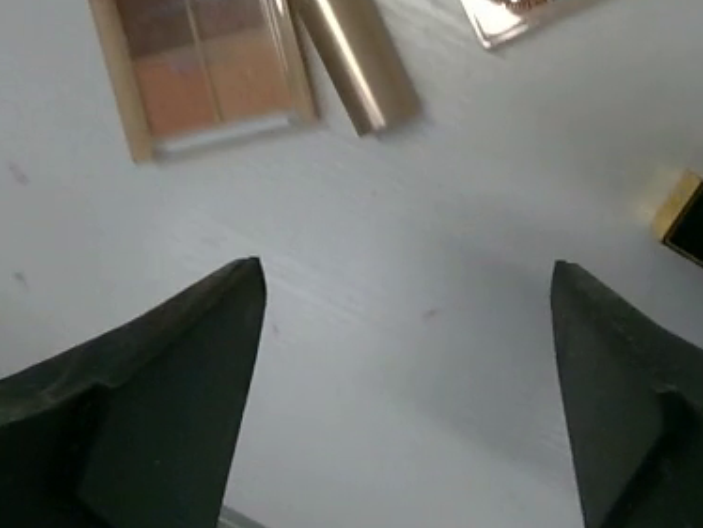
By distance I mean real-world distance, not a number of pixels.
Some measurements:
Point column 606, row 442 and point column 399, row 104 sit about 0.15 m from each other.
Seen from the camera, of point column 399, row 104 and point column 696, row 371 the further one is point column 399, row 104.
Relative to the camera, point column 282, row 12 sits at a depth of 0.24 m.
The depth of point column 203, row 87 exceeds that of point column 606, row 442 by 0.15 m.
